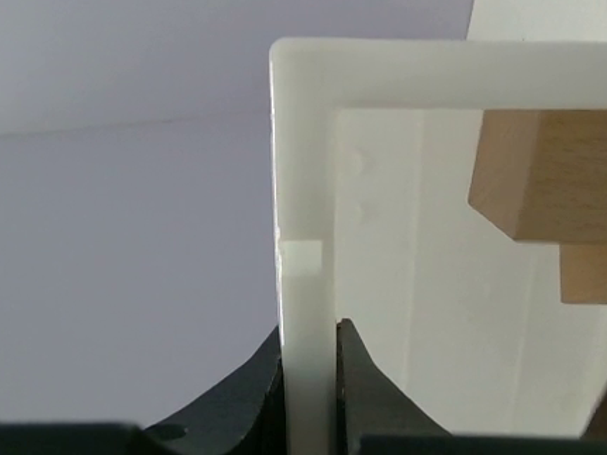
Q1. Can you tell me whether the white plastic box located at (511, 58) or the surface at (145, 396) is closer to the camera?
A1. That's the white plastic box located at (511, 58).

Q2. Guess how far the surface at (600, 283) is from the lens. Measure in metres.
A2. It's 0.162 m away.

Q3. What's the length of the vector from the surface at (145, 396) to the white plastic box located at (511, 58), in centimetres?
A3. Somewhere around 65.3 cm.

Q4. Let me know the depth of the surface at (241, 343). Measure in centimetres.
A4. The depth is 67.1 cm.

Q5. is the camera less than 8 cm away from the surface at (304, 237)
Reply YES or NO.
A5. NO.

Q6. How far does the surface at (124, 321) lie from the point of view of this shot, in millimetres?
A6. I'd say 699 mm.

